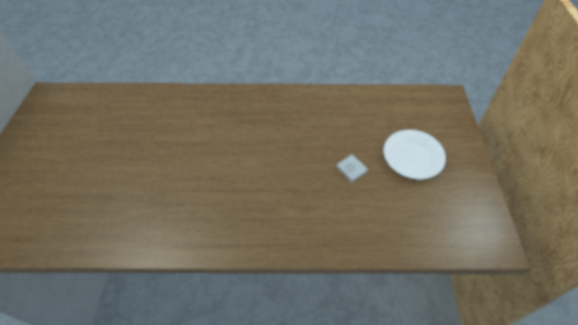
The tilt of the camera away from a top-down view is 36 degrees.
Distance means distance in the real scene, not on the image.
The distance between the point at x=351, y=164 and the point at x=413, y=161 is 170 millimetres.
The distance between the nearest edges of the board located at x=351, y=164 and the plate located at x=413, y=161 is 58 millimetres.
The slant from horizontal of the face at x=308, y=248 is 0 degrees.
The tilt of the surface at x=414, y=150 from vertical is 88 degrees.
